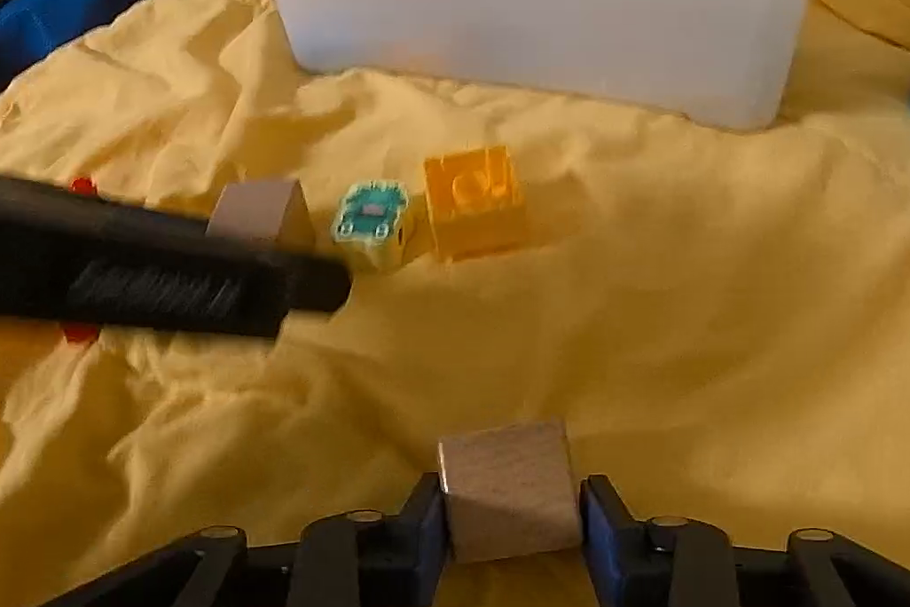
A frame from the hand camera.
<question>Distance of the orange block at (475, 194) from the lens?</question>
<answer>22.0cm</answer>
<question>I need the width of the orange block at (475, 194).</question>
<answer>3.1cm</answer>
